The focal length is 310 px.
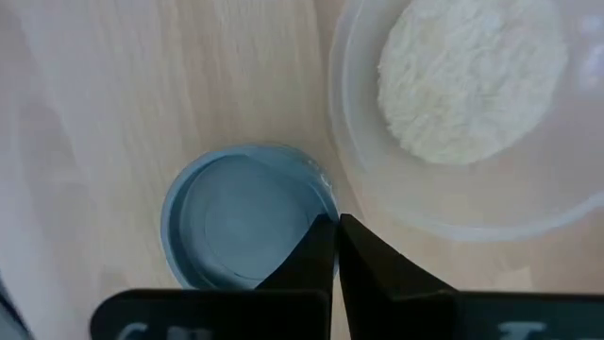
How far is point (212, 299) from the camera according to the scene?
3.5 cm

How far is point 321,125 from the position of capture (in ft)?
0.45

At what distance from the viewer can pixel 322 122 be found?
137mm

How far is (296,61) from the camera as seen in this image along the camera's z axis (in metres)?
0.13

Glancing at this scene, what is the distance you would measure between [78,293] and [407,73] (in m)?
0.22

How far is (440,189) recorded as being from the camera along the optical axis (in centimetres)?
17.3

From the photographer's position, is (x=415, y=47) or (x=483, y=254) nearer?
(x=415, y=47)

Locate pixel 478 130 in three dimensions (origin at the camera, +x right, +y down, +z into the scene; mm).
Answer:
(95, -23, 167)

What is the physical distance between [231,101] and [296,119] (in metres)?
0.03

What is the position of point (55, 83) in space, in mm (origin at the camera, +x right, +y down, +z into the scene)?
(-112, -40, 136)

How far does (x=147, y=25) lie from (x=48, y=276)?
0.482 ft

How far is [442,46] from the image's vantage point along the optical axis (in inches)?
6.12

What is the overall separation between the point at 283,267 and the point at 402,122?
0.12m

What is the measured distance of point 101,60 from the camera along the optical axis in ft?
0.43

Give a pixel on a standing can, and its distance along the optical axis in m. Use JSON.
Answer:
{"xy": [246, 227], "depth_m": 0.120}

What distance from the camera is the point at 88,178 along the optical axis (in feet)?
0.49

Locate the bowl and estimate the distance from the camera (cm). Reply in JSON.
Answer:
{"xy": [473, 104], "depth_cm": 16.3}

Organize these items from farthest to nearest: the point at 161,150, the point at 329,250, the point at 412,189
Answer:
the point at 412,189, the point at 161,150, the point at 329,250

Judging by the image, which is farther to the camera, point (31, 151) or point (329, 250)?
point (31, 151)
